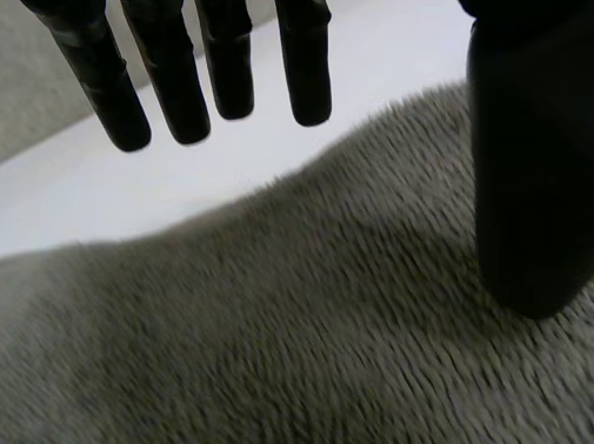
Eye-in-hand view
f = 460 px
the spot at pixel x=115, y=20 distance from viewpoint (cm): 51.7
the spot at pixel x=53, y=240 depth (cm): 32.6
closest to lens, the spot at pixel x=64, y=73 or the spot at pixel x=40, y=194: spot at pixel x=40, y=194
the spot at pixel x=91, y=182 depth (from camera) (cm): 37.7
point-to-point distance the spot at pixel x=115, y=20–the spot at pixel x=104, y=143 (cm): 16.9
the spot at pixel x=1, y=177 camera distance (cm): 44.5
